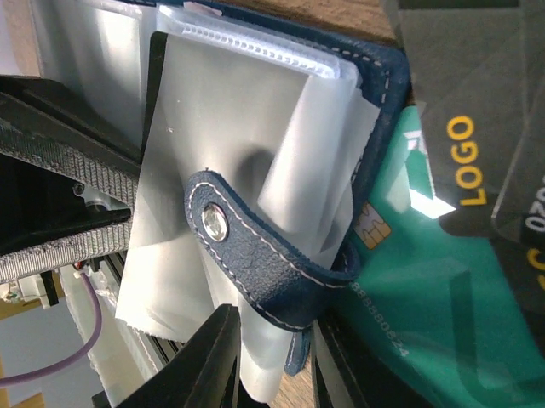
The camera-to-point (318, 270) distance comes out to 69mm.
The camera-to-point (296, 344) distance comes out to 98mm.
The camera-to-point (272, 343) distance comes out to 92mm.
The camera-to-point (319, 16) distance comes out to 73mm.
